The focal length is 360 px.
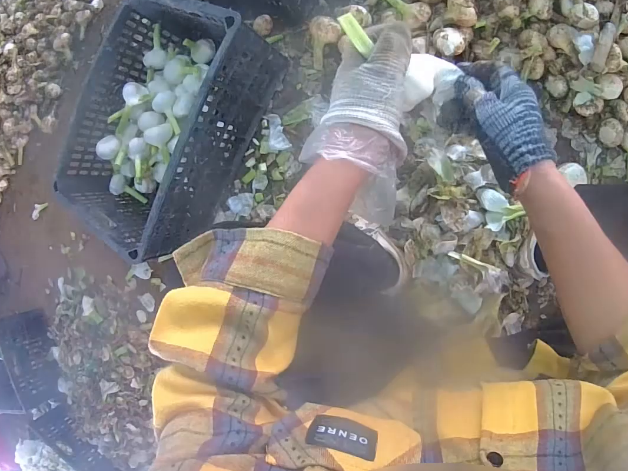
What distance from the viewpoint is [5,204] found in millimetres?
951

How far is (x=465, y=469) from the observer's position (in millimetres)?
180

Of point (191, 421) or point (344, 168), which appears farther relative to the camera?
point (344, 168)

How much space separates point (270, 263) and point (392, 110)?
14.3cm

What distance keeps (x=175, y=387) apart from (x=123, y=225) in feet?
1.615

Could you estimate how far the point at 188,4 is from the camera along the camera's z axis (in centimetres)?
48.7

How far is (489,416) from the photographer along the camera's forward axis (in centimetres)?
21.0

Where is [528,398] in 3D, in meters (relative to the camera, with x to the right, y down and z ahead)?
(0.154, 0.120, 0.210)

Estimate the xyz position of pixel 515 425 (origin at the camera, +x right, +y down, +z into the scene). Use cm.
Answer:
(13.4, 13.1, 19.4)

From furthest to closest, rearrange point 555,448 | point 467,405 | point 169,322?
point 169,322, point 467,405, point 555,448

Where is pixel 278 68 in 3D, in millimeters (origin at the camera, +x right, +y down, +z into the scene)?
(-72, -323, 653)

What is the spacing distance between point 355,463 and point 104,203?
67.2cm

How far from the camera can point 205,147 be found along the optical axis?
1.969 feet

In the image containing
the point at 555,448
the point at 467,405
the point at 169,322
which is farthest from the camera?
the point at 169,322

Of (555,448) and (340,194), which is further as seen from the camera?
(340,194)

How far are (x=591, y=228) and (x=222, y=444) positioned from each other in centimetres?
30.7

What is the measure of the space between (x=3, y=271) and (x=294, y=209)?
4.652 ft

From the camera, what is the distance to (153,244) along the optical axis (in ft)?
1.920

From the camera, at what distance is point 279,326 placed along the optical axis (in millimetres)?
271

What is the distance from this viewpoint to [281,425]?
0.767 ft

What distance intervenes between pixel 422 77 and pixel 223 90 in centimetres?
38.9

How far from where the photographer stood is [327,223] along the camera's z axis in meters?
0.273

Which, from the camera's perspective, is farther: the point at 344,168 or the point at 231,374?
the point at 344,168
